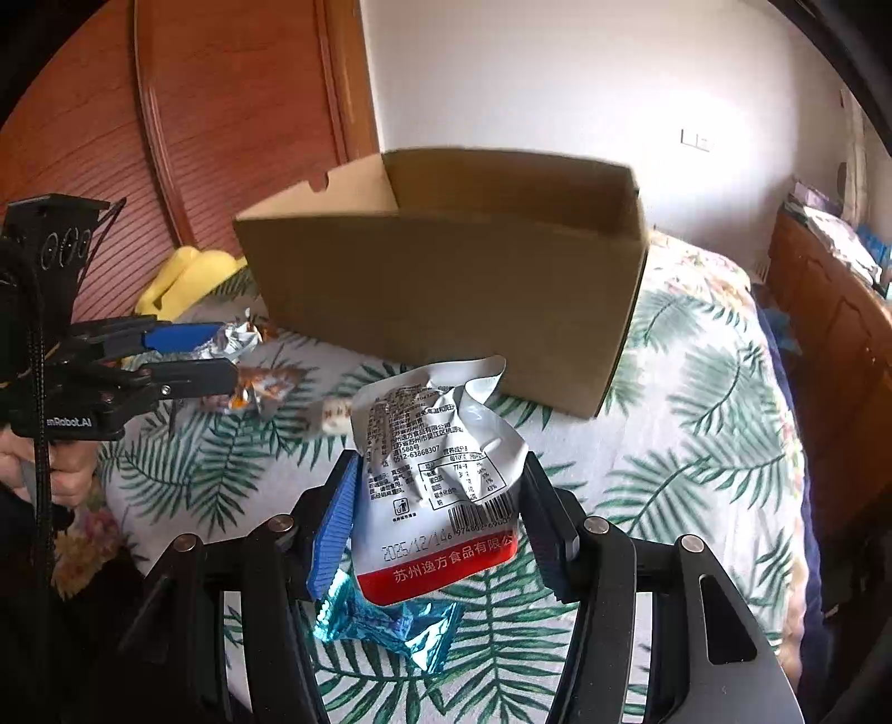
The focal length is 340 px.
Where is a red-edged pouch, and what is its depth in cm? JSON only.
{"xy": [441, 479], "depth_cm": 9.8}
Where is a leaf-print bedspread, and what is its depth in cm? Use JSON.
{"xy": [697, 401], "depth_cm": 20.3}
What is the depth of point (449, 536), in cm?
9.1
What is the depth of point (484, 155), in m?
0.325
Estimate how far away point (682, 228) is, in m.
1.462
